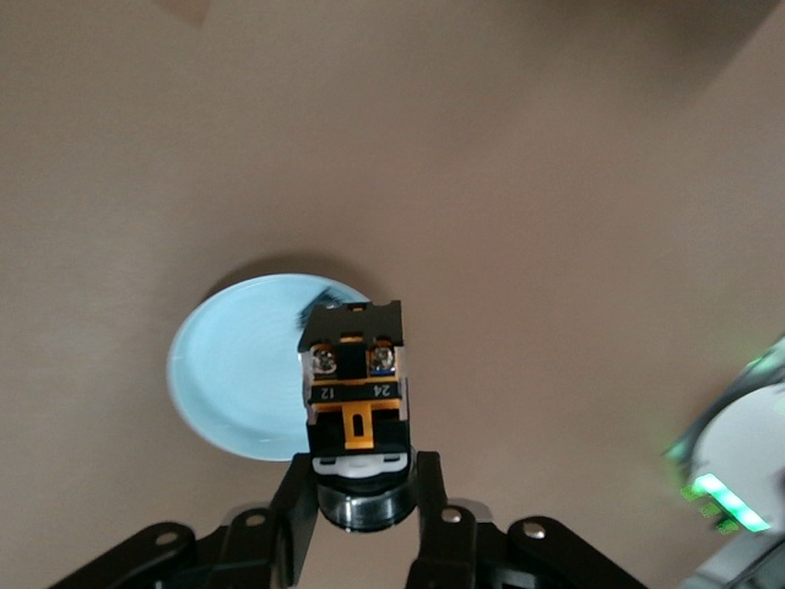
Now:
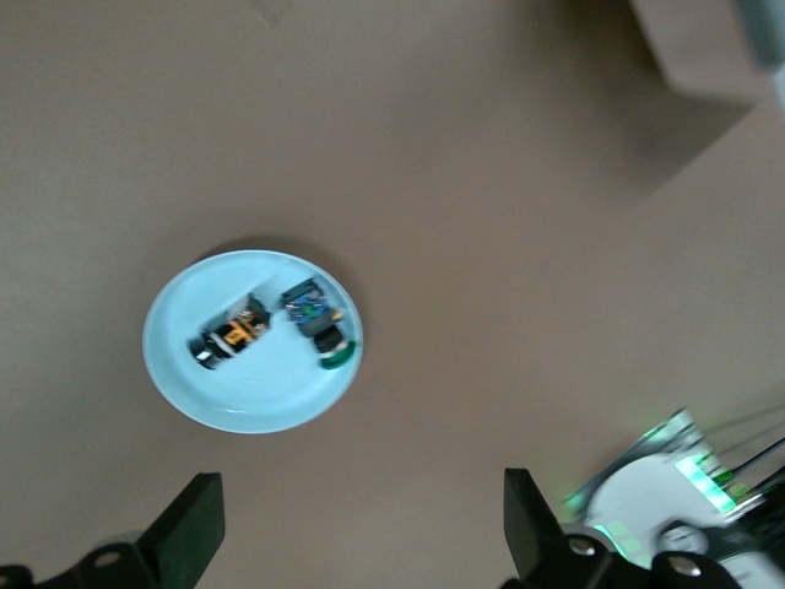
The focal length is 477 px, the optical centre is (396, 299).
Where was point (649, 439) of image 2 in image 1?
[755, 369]
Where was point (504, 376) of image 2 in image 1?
[567, 338]
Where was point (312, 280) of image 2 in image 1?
[325, 291]
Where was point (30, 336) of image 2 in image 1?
[70, 410]
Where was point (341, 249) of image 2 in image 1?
[348, 250]
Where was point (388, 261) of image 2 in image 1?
[403, 250]
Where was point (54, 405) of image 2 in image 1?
[115, 466]
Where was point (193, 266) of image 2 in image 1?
[196, 309]
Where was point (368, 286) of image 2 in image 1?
[389, 281]
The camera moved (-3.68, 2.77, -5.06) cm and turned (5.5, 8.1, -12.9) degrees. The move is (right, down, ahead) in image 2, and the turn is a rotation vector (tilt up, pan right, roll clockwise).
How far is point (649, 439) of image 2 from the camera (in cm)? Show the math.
In image 1: (755, 369)
Lens distortion: small
Corrected for the turn = (755, 369) rotated by (-5.5, -8.1, 12.9) degrees = (640, 475)
Parallax in y = 475 - 439 = 36 px
Pixels from centre = 475 - 299 = 176 px
Depth = (focal length × move down - pixels from centre × move ahead) / parallax = (477 × 2.77 - 176 × (-5.06)) / 36 = (1321.29 - (-890.56)) / 36 = 2211.85 / 36 = 61.4 cm
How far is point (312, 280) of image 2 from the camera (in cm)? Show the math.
In image 1: (325, 291)
Lens distortion: small
Corrected for the turn = (325, 291) rotated by (-5.5, -8.1, 12.9) degrees = (253, 313)
Parallax in x = 253 - 312 = -59 px
Pixels from centre = 253 - 396 = -143 px
Depth = (focal length × move right - pixels from centre × move ahead) / parallax = (477 × (-3.68) - (-143) × (-5.06)) / (-59) = (-1755.36 - 723.58) / (-59) = -2478.94 / (-59) = 42.0 cm
